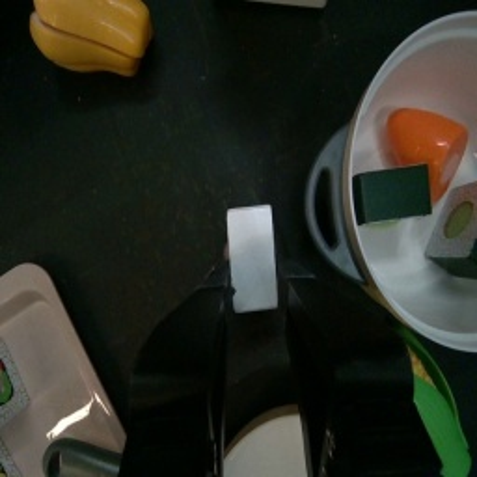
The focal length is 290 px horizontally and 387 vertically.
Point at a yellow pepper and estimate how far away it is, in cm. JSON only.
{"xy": [77, 36], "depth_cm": 16.0}
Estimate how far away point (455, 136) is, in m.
0.16
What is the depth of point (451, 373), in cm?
19.1
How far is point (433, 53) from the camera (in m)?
0.15
